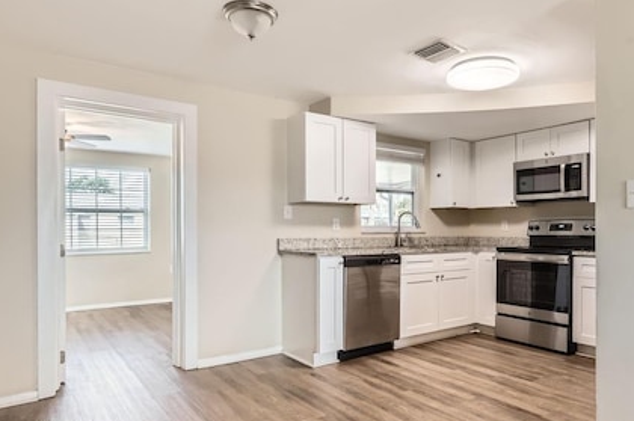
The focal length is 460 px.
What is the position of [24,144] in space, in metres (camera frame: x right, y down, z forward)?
(-1.82, -0.41, 3.19)

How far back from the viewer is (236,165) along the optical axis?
3.94 metres

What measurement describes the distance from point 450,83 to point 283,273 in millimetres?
2121

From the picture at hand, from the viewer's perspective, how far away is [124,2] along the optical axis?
251 cm

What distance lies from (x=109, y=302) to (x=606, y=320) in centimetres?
653

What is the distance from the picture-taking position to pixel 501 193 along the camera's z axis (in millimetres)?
4671

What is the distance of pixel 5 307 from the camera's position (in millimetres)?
3085

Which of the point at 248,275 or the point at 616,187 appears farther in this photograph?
the point at 248,275

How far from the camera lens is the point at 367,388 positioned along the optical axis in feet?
10.1

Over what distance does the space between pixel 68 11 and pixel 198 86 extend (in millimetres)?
1225

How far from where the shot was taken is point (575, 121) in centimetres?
399

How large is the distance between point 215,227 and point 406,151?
2264 millimetres

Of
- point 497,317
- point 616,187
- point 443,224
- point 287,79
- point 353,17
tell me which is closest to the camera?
point 616,187

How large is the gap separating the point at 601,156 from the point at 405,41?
4.53 ft

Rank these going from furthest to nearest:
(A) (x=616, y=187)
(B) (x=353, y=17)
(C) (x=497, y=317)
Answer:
1. (C) (x=497, y=317)
2. (B) (x=353, y=17)
3. (A) (x=616, y=187)

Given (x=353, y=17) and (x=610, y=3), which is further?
(x=353, y=17)

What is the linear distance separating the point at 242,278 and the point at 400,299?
1390 mm

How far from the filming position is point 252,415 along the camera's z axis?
8.86ft

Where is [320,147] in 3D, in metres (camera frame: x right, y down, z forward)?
(0.05, -0.53, 3.97)

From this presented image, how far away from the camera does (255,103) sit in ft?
13.3

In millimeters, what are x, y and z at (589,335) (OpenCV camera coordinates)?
(2302, 1058, 3595)

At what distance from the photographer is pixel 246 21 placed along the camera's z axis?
2.50 meters

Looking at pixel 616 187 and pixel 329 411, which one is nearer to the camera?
pixel 616 187
